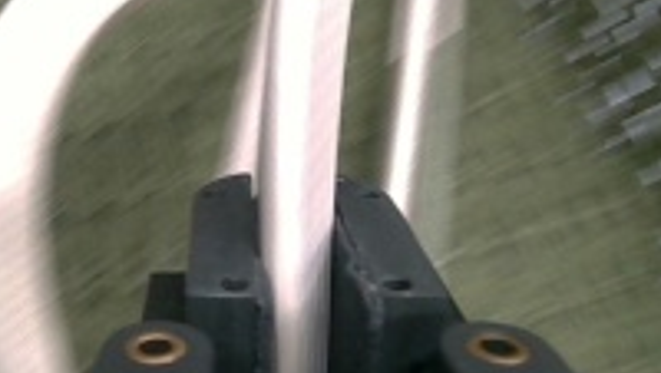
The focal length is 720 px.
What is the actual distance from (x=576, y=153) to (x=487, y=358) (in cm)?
20.1

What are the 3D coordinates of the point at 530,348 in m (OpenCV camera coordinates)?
(0.019, 0.016, 0.075)

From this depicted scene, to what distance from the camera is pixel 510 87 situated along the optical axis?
26.6 cm

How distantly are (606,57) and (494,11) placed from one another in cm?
4.3

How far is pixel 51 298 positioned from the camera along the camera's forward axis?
0.20 meters

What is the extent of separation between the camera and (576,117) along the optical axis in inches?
10.49

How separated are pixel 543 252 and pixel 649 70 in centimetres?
6.7

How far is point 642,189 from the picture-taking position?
0.847 ft

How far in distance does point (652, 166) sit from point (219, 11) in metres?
0.15

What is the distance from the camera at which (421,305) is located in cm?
7.9

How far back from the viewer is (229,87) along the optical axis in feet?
0.78

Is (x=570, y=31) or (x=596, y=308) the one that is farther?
(x=570, y=31)

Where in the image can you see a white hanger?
(305, 47)

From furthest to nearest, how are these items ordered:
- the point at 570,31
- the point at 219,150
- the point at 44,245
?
the point at 570,31 > the point at 219,150 > the point at 44,245

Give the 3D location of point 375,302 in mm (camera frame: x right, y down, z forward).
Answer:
(4, 13, 79)

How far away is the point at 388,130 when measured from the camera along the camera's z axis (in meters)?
0.24

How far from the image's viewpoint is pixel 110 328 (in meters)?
0.20

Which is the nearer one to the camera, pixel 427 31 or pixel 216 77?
pixel 216 77
